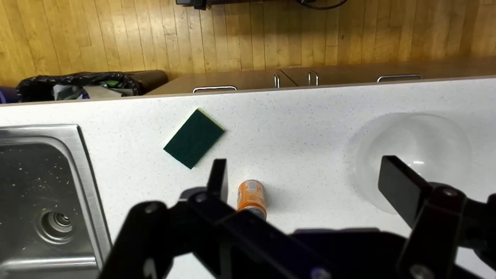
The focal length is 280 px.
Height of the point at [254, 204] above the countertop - 9.7 cm
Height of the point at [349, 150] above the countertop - 0.0 cm
